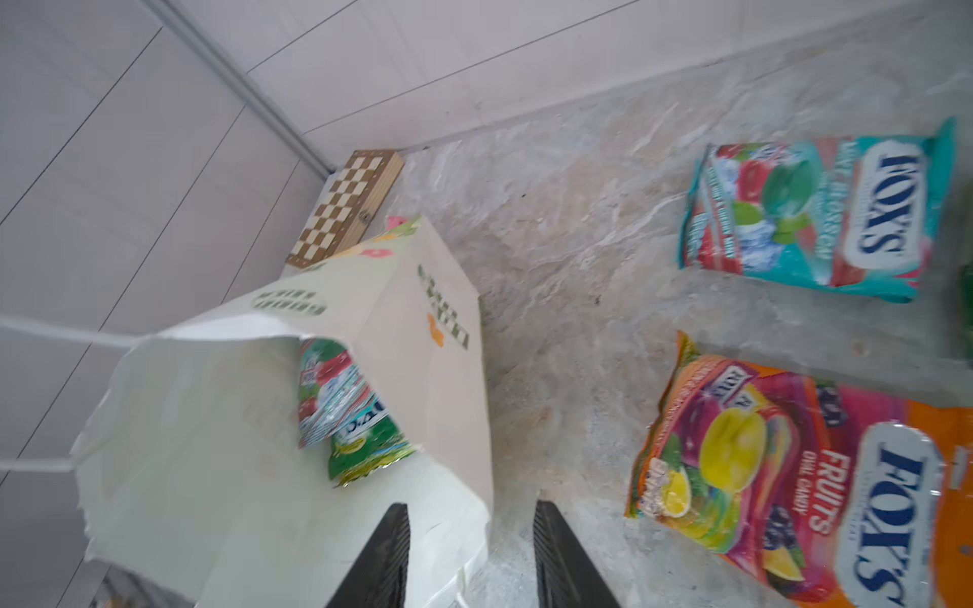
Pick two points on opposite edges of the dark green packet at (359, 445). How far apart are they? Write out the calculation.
Real span ≈ 5.5 cm
Edge pixels: (344, 424), (376, 469)
Span in pixels = √((376 − 344)² + (469 − 424)²) = 55 px
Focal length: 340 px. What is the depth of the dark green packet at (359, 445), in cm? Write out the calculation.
Distance from the camera = focal length × real span / span in pixels = 340 × 5.5 / 55 = 34.0 cm
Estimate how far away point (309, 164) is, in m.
0.751
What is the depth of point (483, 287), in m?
0.407
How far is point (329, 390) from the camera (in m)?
0.344
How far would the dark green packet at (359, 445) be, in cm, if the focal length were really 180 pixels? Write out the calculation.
Distance from the camera = focal length × real span / span in pixels = 180 × 5.5 / 55 = 18.0 cm
